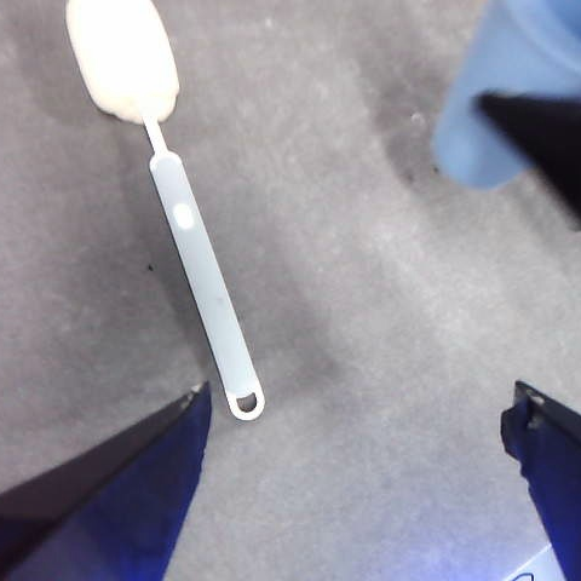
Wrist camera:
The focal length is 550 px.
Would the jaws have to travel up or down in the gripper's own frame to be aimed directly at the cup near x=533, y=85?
up
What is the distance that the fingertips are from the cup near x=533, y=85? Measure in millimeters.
199 mm
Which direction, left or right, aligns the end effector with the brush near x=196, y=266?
left
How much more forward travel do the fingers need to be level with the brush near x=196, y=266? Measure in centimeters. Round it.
20 cm
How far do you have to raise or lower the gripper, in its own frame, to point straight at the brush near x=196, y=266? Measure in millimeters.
down: 30 mm
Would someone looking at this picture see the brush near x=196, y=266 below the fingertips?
no
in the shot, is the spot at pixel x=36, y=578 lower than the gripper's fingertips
yes
